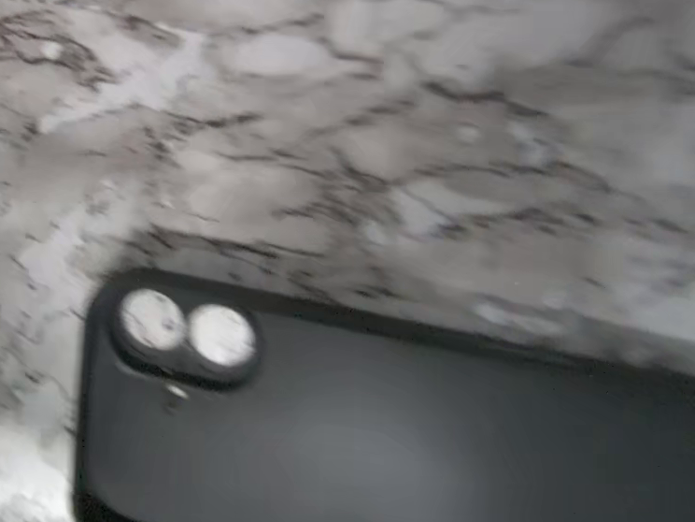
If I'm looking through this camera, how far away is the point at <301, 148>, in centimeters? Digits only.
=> 14.5
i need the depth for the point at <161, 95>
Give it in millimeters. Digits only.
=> 143
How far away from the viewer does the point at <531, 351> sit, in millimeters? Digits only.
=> 152
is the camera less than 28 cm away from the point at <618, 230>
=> yes
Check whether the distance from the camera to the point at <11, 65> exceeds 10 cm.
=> yes
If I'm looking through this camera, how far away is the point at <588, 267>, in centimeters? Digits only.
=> 14.9
